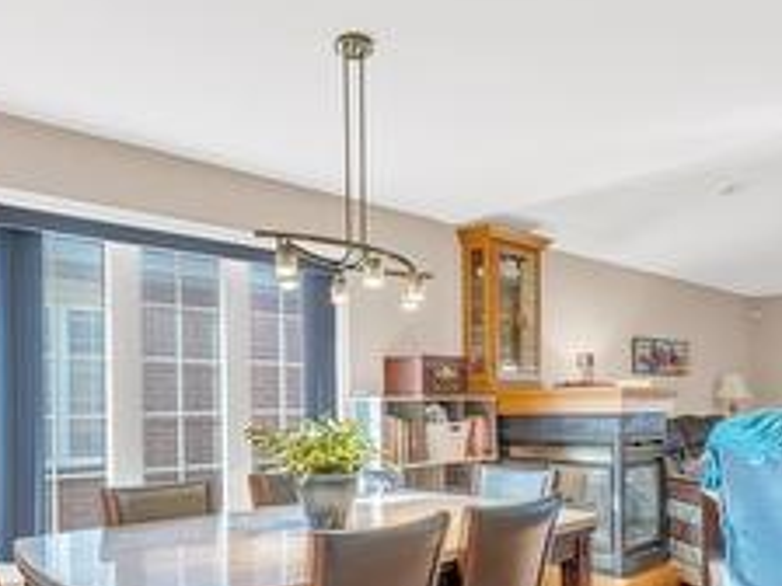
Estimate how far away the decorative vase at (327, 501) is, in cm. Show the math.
Opposite edges: (296, 492), (358, 492)
Real span ≈ 19.1 cm
Apparent span = 358 - 296 = 62 px
Focal length ≈ 780 px
Depth = focal length × real span / apparent span = 780 × 19.1 / 62 = 240.3 cm
